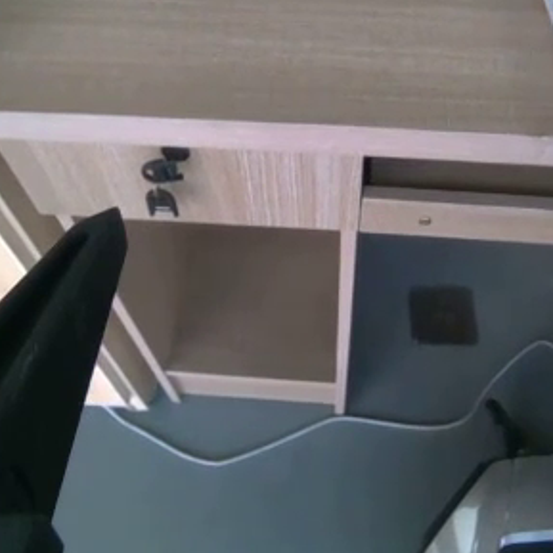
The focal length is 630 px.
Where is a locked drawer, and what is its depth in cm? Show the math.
Pixel: (178, 184)
Edge pixels: (18, 178), (356, 193)
Apparent span = √((356 − 18)² + (193 − 178)²) = 338 px
Physical span ≈ 27.5 cm
Depth = focal length × physical span ÷ apparent span = 630 × 27.5 ÷ 338 = 51.3 cm
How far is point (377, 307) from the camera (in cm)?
111.2
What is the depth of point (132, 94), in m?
0.439
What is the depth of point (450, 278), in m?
1.142
